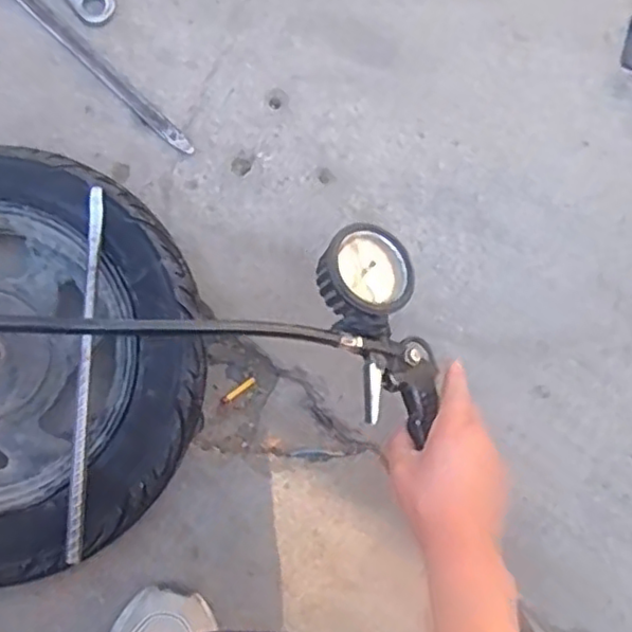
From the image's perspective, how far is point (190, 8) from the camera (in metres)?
0.689

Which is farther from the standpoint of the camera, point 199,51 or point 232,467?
point 199,51

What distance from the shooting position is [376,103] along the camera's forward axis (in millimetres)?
699

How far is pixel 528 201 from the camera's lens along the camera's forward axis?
0.700 metres

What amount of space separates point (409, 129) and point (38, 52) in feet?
1.254

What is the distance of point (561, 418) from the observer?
2.195ft

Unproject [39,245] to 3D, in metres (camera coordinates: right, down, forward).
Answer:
(-0.247, -0.064, 0.575)

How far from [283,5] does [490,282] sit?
350mm

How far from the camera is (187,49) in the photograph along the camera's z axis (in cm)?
68.0

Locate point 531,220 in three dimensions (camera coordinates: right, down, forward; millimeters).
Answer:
(205, -93, 697)

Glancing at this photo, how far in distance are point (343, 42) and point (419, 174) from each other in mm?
158

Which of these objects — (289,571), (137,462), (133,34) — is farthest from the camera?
(133,34)

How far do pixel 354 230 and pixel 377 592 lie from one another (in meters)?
0.320

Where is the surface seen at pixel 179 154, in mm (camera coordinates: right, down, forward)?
(-136, -160, 654)

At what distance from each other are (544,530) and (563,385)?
0.133m

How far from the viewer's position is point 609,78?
2.427ft

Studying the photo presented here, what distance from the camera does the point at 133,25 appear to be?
0.672 metres

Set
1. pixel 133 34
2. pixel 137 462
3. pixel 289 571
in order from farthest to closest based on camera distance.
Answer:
pixel 133 34
pixel 289 571
pixel 137 462

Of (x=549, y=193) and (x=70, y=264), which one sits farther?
(x=549, y=193)

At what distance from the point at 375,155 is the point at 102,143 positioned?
0.272 m

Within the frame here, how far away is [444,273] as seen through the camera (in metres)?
0.677

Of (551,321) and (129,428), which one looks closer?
(129,428)

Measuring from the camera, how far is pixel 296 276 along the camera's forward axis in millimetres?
655
